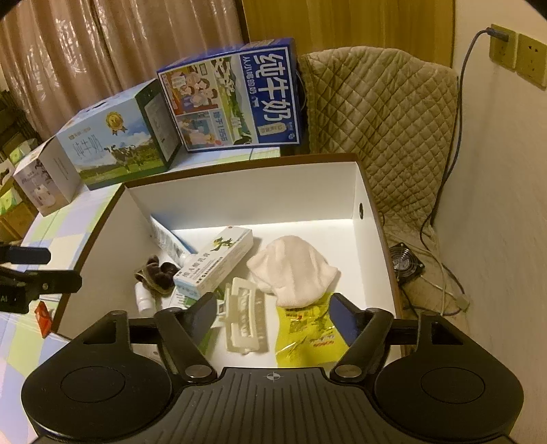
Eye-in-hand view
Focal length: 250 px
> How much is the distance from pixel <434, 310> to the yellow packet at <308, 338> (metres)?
It's about 0.500 m.
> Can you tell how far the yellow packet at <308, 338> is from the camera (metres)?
Maybe 0.246 m.
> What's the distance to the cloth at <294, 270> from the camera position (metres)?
Somewhere near 0.284 m.
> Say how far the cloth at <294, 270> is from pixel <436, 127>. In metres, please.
It comes to 0.536 m.
